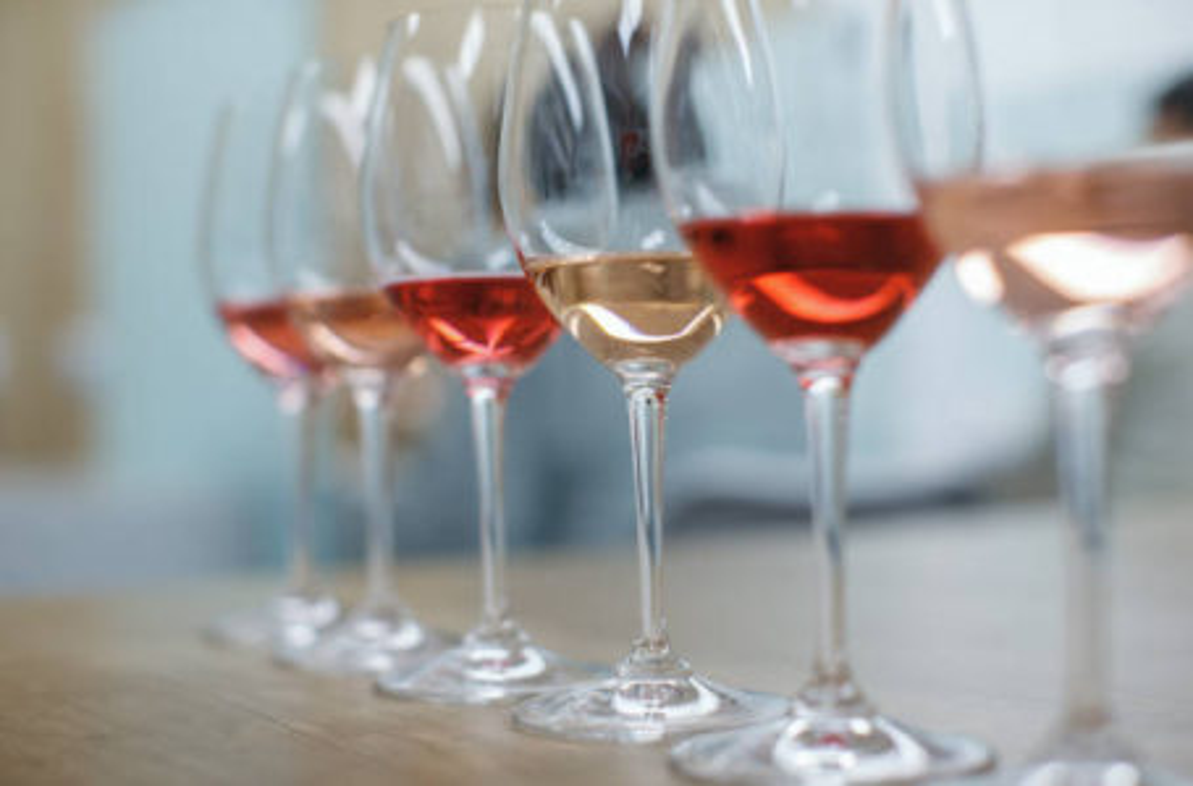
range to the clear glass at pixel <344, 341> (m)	0.86
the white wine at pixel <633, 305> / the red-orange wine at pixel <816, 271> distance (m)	0.08
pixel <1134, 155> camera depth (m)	0.56
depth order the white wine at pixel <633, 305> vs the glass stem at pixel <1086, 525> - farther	white wine
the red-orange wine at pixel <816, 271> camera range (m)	0.62
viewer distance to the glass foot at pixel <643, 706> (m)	0.68
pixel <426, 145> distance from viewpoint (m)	0.79
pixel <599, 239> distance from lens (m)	0.69
